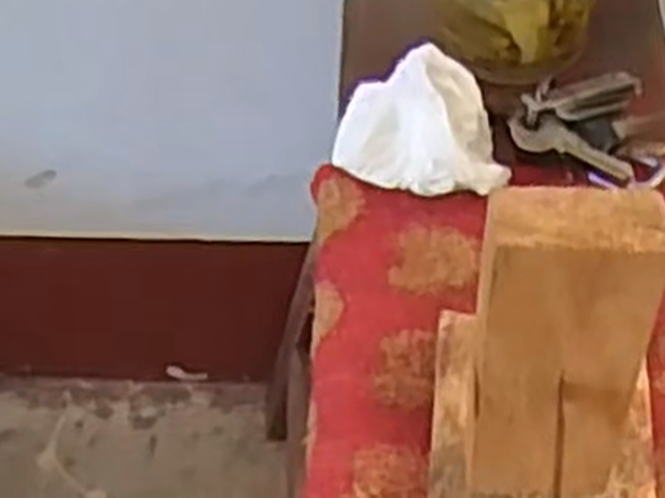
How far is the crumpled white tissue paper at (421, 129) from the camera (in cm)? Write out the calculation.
Endpoints: (335, 166), (508, 167)
Actual span ≈ 6.5 cm
Span in the image = √((508 − 335)² + (167 − 166)²) = 173 px
Focal length ≈ 1160 px
Depth = focal length × actual span / span in the image = 1160 × 6.5 / 173 = 43.6 cm
